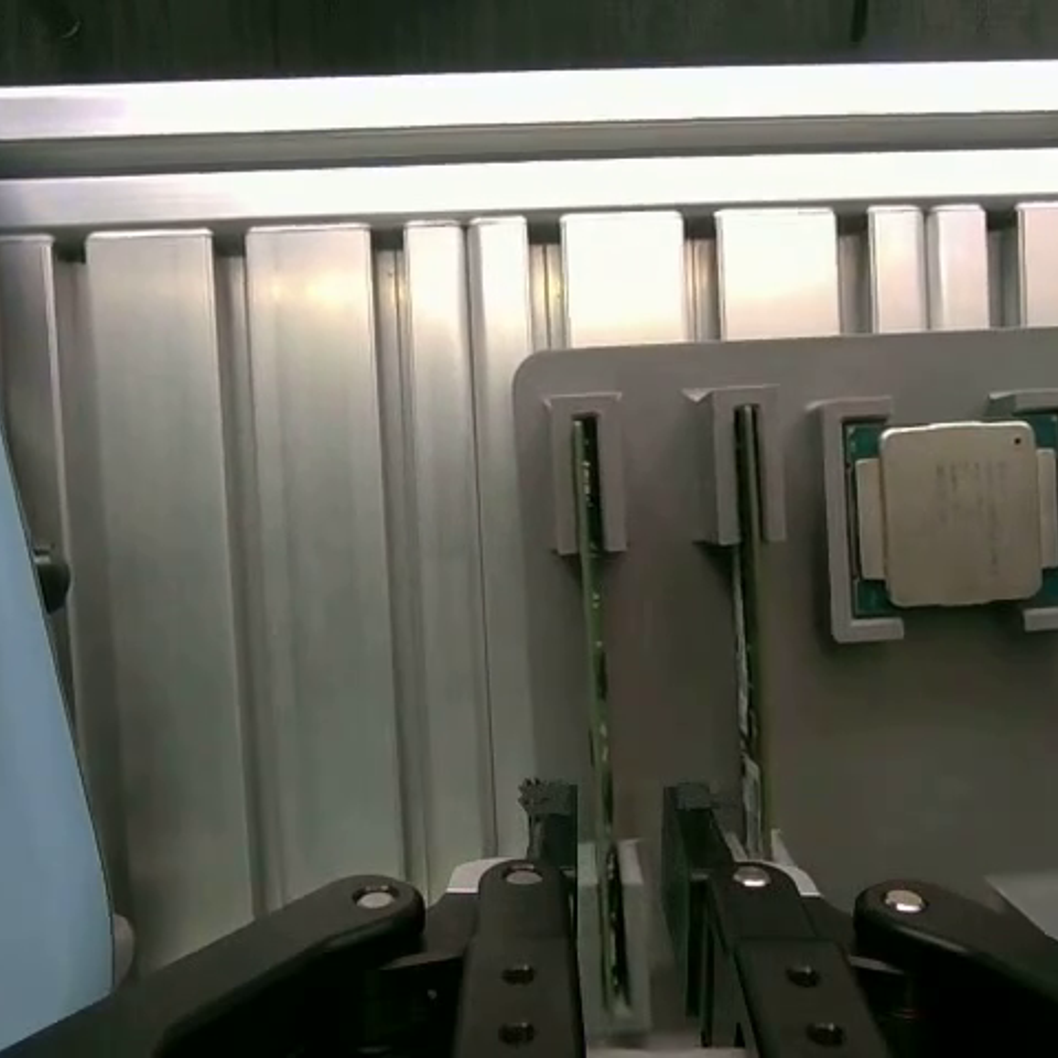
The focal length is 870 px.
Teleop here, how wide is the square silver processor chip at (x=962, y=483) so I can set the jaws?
3.8 cm
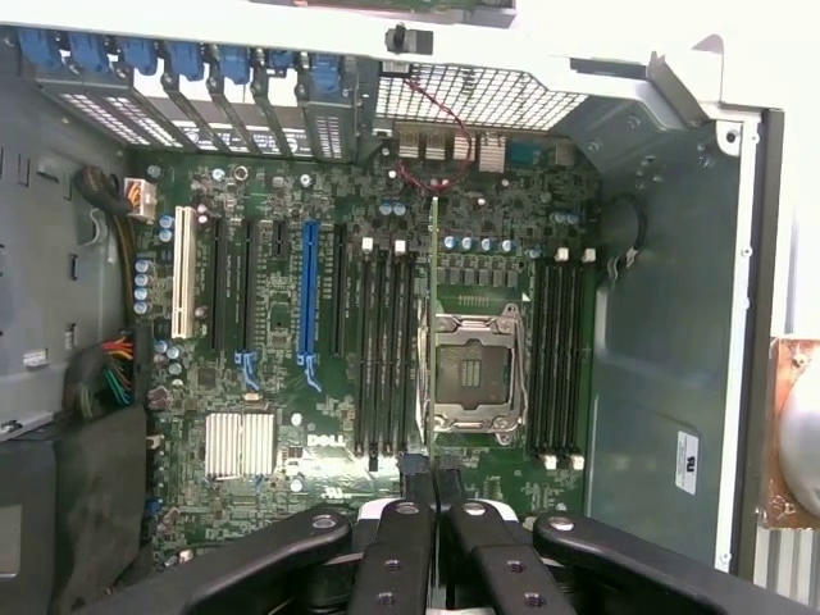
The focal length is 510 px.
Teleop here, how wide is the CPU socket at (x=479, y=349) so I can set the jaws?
6.3 cm
